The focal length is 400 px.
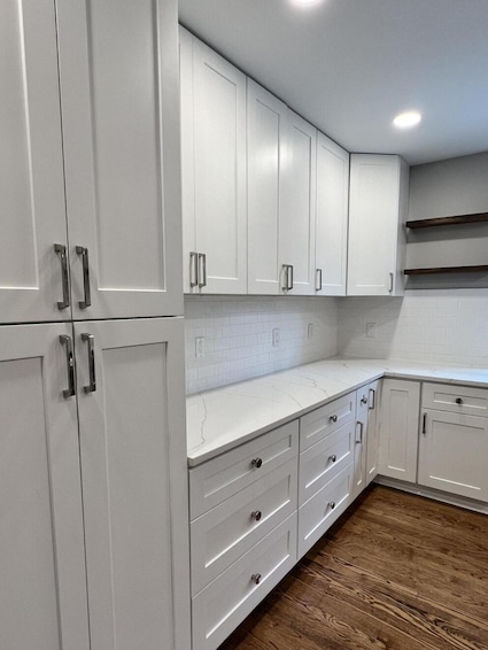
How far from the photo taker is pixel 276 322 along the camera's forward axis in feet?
9.16

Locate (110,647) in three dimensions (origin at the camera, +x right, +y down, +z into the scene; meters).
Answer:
(-0.36, 0.86, 1.01)

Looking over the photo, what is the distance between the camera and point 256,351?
2.60 m

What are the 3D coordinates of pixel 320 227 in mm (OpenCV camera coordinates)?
(504, -630, 2668)

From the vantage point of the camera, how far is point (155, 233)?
43.8 inches

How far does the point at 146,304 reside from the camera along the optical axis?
1085mm

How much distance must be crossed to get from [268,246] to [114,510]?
150 centimetres

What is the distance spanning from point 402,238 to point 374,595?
251 centimetres

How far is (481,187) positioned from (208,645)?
338cm

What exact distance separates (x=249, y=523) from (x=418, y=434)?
172 cm

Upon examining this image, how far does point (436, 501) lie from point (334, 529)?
89 centimetres

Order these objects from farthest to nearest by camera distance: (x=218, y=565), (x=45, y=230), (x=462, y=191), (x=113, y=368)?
(x=462, y=191) → (x=218, y=565) → (x=113, y=368) → (x=45, y=230)

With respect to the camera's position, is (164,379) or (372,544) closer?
(164,379)

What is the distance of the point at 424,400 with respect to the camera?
2.77 meters

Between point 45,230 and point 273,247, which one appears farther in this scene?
point 273,247

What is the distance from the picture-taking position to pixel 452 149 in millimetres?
3034

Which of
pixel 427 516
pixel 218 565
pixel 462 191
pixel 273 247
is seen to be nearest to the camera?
pixel 218 565

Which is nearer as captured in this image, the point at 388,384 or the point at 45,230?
the point at 45,230

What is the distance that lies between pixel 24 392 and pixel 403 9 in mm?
1861

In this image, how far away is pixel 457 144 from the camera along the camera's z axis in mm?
2924

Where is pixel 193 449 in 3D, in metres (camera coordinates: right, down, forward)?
(-0.17, 0.42, 1.30)

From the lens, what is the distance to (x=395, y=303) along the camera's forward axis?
342 cm

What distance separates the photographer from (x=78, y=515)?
921 millimetres
